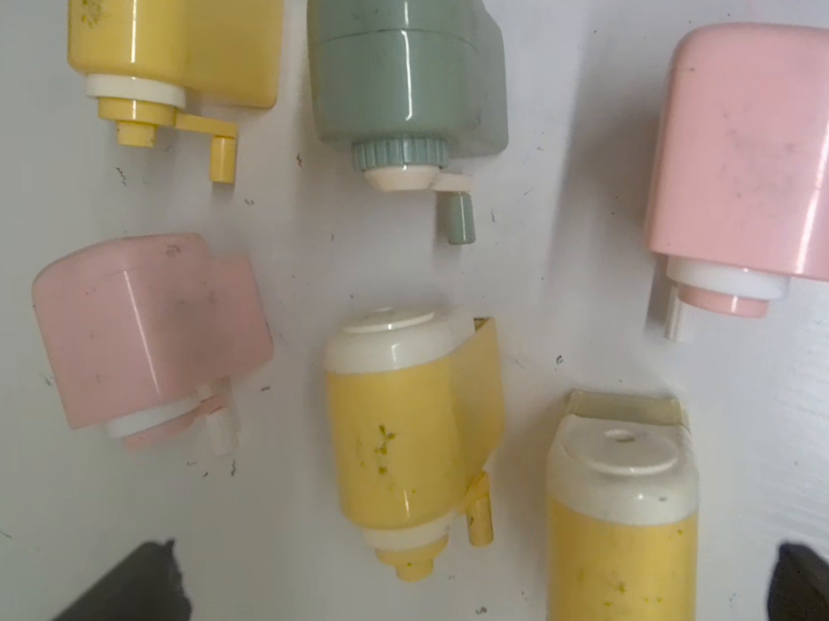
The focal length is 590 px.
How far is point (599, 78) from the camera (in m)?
0.24
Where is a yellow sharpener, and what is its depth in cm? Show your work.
Pixel: (625, 566)
Endpoints: (548, 562), (697, 562)
Size in the image = 697 − 548 = 149 px
Physical size ≈ 4.3 cm
Distance from the camera = focal length × physical size / size in the image = 590 × 4.3 / 149 = 17.0 cm
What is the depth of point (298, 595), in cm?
29.6
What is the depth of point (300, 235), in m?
0.29
